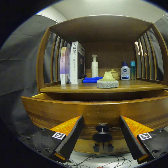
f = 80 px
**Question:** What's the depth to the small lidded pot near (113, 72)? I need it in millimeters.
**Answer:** 427

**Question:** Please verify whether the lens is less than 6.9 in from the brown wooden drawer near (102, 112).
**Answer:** yes

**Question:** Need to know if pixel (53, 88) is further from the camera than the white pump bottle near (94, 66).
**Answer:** no

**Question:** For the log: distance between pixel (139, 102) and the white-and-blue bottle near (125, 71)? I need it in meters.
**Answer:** 0.372

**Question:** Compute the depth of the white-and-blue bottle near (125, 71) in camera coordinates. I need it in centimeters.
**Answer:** 42.6

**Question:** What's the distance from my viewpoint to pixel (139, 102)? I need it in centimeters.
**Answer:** 11.6

